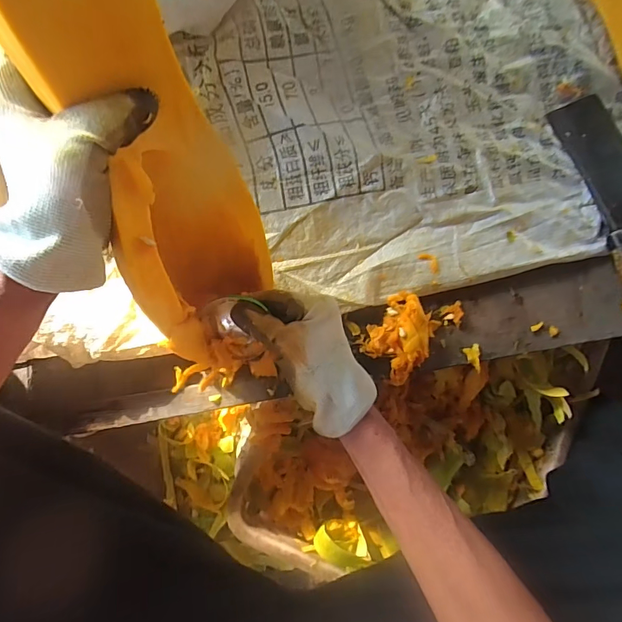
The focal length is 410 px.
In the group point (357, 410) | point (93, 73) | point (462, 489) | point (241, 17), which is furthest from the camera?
point (462, 489)

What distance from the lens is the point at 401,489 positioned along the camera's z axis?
0.32m

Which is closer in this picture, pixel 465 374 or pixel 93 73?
pixel 93 73

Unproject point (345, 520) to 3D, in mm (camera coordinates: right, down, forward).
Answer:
(41, 241, 501)

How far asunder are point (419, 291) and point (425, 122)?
185mm

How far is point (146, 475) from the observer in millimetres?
711

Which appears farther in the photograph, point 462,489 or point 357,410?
point 462,489

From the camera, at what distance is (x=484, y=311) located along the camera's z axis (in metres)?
0.45

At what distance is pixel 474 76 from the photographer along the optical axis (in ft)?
1.45

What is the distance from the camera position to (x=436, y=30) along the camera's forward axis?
1.418 ft

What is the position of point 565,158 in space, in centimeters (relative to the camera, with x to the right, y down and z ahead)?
(28.9, -17.4, 45.8)

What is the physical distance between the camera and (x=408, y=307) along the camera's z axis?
0.42m

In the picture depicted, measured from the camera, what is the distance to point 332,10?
41.9 centimetres

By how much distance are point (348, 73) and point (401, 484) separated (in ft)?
1.30

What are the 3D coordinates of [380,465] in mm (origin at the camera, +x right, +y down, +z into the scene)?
(53, 115, 322)

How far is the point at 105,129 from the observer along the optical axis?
7.85 inches

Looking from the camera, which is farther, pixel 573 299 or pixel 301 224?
pixel 573 299

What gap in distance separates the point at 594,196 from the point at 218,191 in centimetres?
41.6

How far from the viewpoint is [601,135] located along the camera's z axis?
0.45m

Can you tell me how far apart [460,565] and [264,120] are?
0.42 m

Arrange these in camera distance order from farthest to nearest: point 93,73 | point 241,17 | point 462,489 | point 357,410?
point 462,489 > point 241,17 > point 357,410 > point 93,73

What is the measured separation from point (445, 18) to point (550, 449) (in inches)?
20.42

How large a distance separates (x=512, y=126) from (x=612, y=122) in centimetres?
11.7
